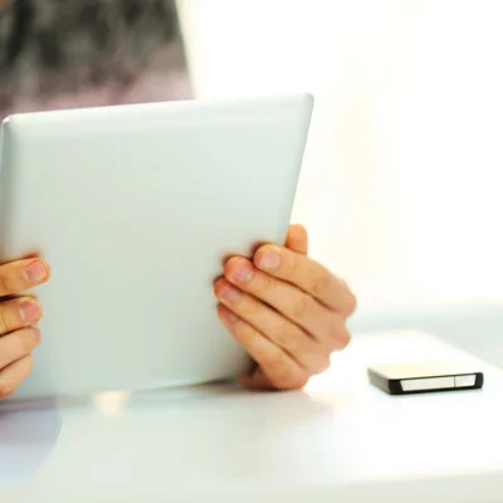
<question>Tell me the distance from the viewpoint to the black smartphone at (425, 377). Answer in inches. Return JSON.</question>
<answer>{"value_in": 26.3}</answer>
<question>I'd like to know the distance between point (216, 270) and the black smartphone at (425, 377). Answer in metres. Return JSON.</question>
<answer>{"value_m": 0.146}</answer>
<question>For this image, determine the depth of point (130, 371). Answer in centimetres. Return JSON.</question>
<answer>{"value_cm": 67.9}</answer>
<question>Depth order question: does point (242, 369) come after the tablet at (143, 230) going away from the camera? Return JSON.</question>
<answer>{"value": true}</answer>
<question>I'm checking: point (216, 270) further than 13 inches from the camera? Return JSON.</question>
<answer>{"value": true}</answer>
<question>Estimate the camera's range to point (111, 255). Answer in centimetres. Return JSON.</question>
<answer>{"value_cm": 62.3}</answer>
